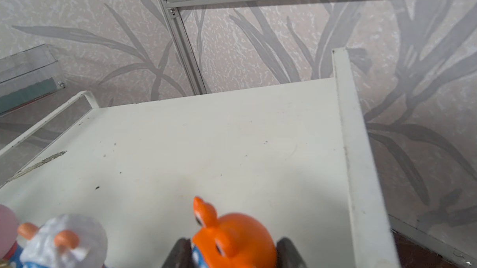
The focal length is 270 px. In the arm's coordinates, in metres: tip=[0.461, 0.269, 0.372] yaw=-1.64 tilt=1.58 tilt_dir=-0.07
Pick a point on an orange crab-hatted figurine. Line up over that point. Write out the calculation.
Orange crab-hatted figurine: at (233, 250)
Spot straight below the gripper: (227, 250)
Error right in the image ≈ 0.006 m
Error up in the image ≈ -0.013 m
Image right, in the arm's axes = (cos(yaw), sin(yaw)) = (cos(-1.64), sin(-1.64)) = (-0.069, -0.998)
Image up, in the arm's axes = (-sin(yaw), cos(yaw)) = (0.998, -0.069)
Move = error right · image right + error up · image up = 0.006 · (-0.069, -0.998) + (-0.013) · (0.998, -0.069) = (-0.013, -0.005) m
Target = tip + move = (0.461, 0.269) + (-0.013, -0.005) = (0.448, 0.264) m
Distance to move = √((-0.013)² + (-0.005)²) = 0.014 m
Lined up before moving (within 0.02 m)? 0.014 < 0.02, so yes
